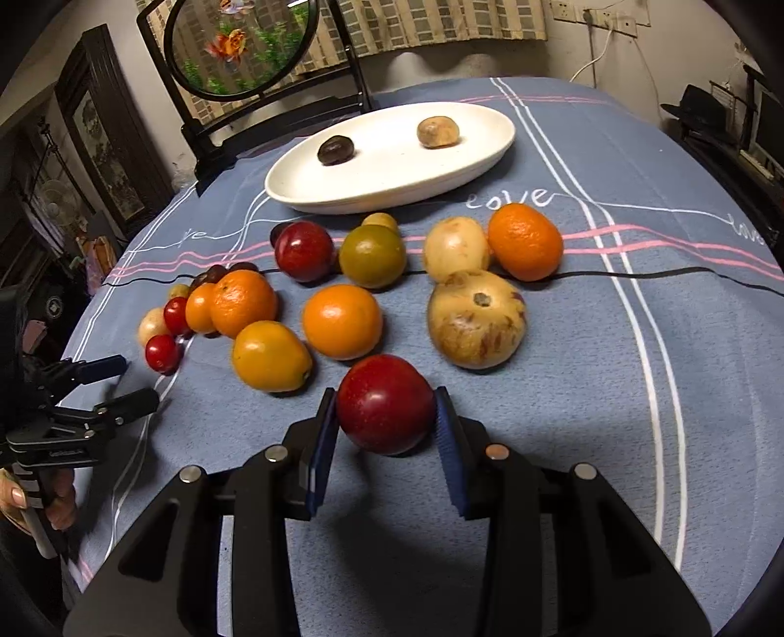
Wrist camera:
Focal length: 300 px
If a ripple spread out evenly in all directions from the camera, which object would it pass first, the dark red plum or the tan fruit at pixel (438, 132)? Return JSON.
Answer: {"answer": "the dark red plum"}
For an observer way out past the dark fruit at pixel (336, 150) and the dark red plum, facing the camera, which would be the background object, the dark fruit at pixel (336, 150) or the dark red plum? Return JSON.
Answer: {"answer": "the dark red plum"}
